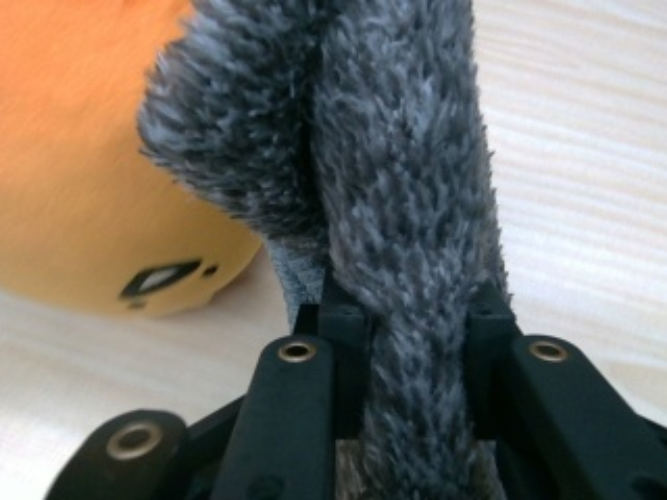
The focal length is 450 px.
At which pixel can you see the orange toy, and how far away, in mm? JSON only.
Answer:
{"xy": [32, 157], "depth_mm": 117}

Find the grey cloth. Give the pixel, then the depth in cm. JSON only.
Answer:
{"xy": [397, 178], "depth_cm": 7.0}

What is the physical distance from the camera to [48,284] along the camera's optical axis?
13.9cm

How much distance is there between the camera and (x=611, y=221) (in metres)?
0.217

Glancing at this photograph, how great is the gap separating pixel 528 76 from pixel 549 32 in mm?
41

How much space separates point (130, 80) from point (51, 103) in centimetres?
2.1

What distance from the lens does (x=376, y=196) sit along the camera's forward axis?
71 millimetres

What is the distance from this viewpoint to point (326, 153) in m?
0.075

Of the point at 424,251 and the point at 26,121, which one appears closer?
the point at 424,251

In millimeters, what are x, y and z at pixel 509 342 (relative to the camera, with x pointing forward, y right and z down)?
(73, 29, 15)

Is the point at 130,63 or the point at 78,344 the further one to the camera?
the point at 78,344

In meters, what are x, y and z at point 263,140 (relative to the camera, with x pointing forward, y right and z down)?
(0.073, -0.011, -0.017)

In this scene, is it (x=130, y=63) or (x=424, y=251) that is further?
(x=130, y=63)

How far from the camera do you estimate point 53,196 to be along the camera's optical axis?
0.121 m

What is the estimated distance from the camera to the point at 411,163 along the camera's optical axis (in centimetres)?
6.9

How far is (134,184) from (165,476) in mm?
77

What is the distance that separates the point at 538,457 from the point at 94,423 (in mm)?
178

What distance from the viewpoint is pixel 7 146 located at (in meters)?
0.116

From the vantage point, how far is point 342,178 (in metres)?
0.073
